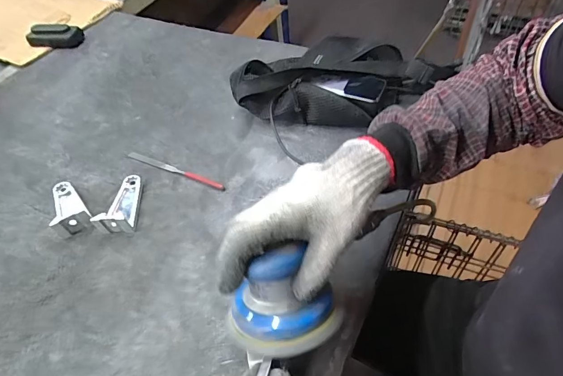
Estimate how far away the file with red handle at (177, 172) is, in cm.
52.9
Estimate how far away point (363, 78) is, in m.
0.544
